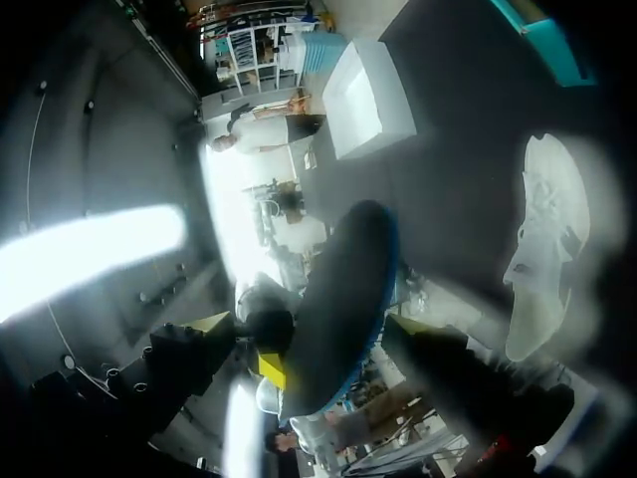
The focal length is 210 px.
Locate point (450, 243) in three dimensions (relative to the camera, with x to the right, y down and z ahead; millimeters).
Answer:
(317, 4, 406)

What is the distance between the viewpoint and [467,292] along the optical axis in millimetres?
366

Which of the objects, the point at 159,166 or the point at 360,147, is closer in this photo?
the point at 360,147

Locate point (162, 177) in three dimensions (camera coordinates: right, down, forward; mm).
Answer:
(-2797, -1203, 3091)

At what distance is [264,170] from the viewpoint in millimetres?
4364

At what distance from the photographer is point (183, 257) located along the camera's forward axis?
369.9cm

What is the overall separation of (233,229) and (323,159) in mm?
3653

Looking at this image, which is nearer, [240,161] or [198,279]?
[198,279]

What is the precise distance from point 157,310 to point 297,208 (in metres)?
3.175

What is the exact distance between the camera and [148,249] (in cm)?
262.6

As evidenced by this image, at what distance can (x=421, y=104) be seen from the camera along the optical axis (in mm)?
351

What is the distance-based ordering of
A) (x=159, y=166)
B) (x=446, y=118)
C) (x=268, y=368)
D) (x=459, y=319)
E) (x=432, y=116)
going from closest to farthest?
(x=268, y=368)
(x=446, y=118)
(x=432, y=116)
(x=459, y=319)
(x=159, y=166)

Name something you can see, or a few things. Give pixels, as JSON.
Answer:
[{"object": "insole", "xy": [343, 304]}]

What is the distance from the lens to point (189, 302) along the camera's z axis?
311.5 centimetres

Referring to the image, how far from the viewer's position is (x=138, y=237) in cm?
239.8

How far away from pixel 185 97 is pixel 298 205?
3748 mm

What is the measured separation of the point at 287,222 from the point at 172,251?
2441 mm

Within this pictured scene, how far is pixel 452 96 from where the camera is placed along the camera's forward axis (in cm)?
25.8
